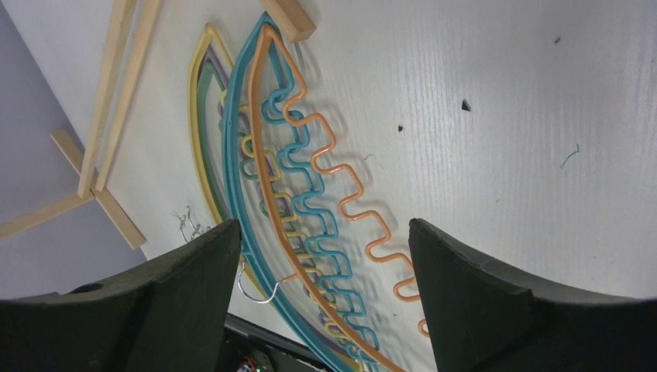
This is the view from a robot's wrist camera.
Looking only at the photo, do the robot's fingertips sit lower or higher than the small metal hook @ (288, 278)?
higher
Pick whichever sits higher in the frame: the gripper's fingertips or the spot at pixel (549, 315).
the gripper's fingertips
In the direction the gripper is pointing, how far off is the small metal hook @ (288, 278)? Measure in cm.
7.0 centimetres
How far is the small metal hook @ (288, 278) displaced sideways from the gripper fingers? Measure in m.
left: 0.040 metres
